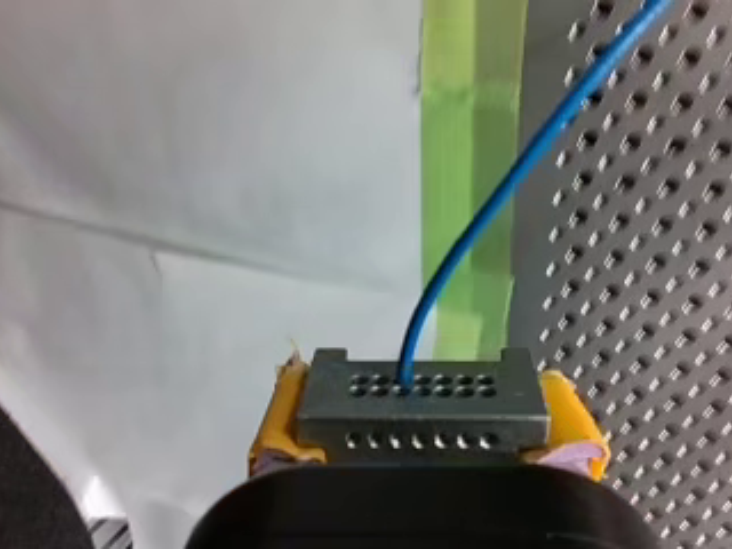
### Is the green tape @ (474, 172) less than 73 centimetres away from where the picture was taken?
yes

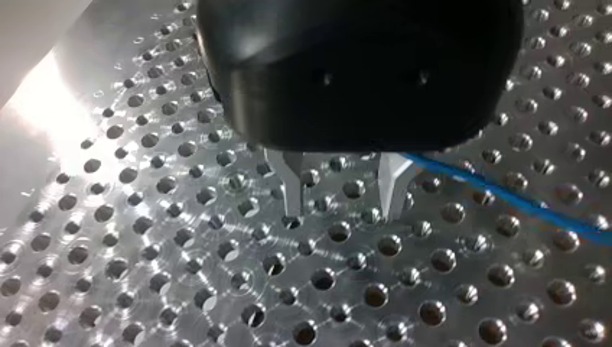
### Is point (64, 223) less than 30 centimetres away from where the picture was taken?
yes

